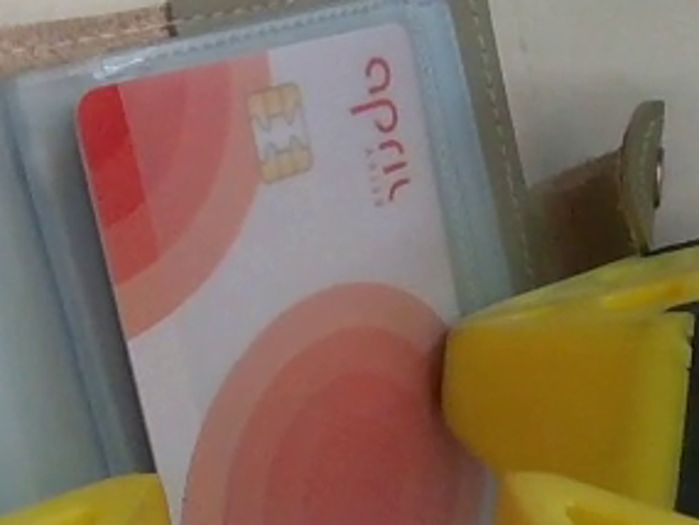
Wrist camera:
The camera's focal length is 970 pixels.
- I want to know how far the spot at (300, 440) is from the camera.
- 12.3cm.
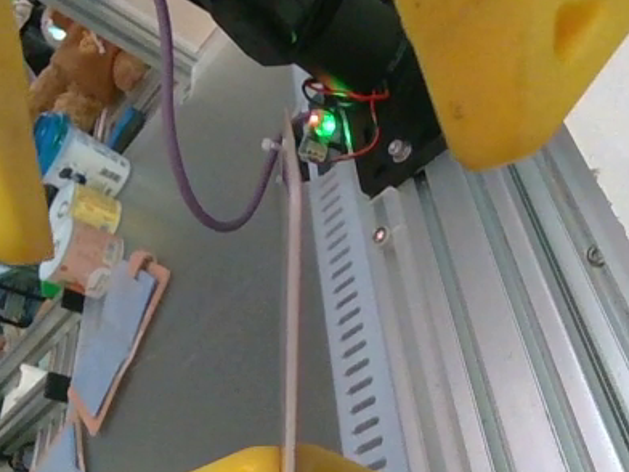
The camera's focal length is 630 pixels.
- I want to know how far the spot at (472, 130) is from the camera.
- 7.6cm.
